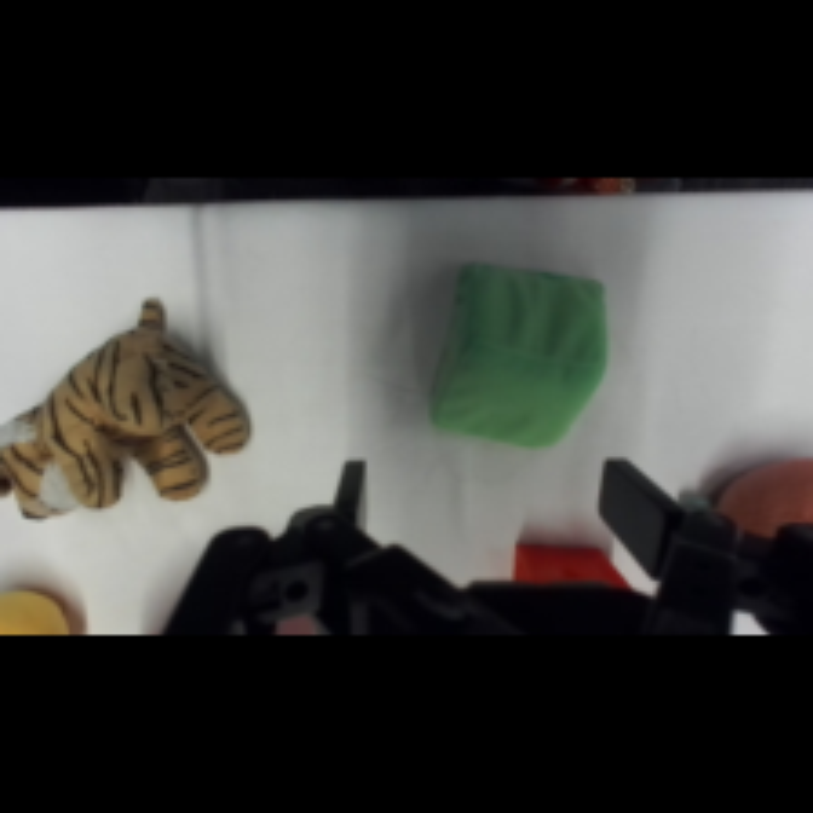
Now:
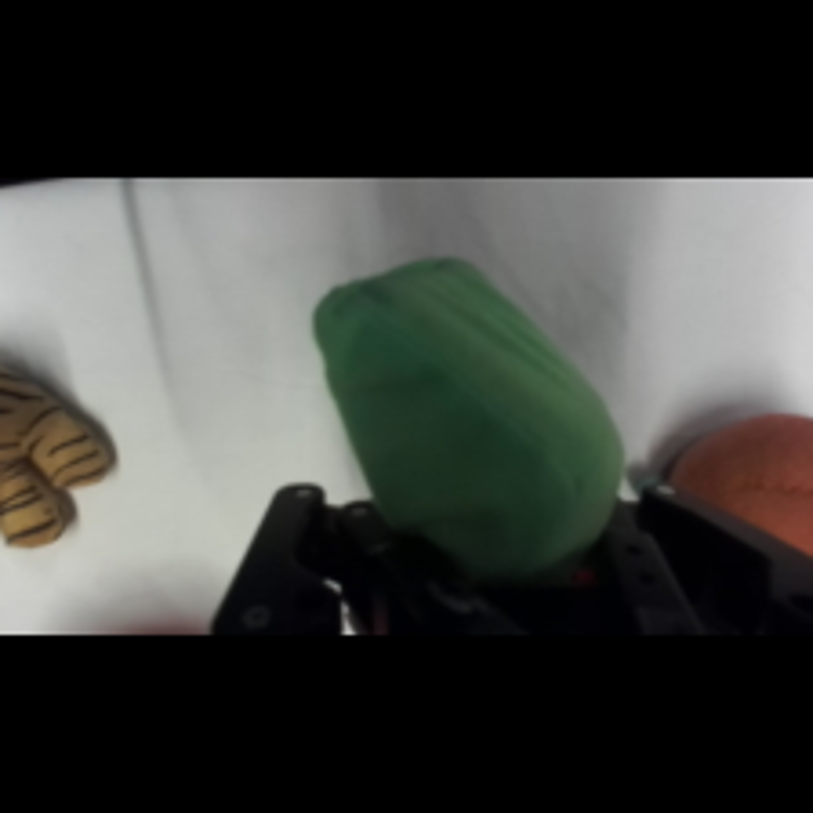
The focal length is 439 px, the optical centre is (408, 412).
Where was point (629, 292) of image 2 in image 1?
[700, 343]
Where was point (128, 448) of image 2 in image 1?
[264, 426]
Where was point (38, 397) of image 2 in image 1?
[204, 376]
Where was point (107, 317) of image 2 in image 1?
[265, 317]
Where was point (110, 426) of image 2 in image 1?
[250, 406]
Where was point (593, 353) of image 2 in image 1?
[663, 390]
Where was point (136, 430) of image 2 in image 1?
[272, 412]
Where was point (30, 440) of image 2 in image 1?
[194, 411]
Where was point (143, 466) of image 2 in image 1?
[272, 443]
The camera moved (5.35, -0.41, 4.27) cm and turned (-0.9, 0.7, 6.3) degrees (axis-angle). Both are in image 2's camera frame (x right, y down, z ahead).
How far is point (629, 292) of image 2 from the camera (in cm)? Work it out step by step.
Match in image 1: (700, 343)
Lens distortion: small
Without the rotation = (700, 343) rotated by (0.9, -0.7, -6.3) degrees = (684, 305)
Shift in x = 684 - 629 = 55 px
Pixels from centre = 684 - 408 = 276 px
Depth = (focal length * move right - pixels from centre * move ahead) / shift = (439 * 5.35 - 276 * 4.27) / 55 = (2348.65 - 1178.52) / 55 = 1170.13 / 55 = 21.3 cm
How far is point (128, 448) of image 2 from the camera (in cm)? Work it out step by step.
Match in image 1: (264, 426)
Lens distortion: small
Without the rotation = (264, 426) rotated by (0.9, -0.7, -6.3) degrees = (260, 435)
Shift in x = 260 - 128 = 132 px
Pixels from centre = 260 - 408 = -148 px
Depth = (focal length * move right - pixels from centre * move ahead) / shift = (439 * 5.35 - (-148) * 4.27) / 132 = (2348.65 - (-631.96)) / 132 = 2980.61 / 132 = 22.6 cm
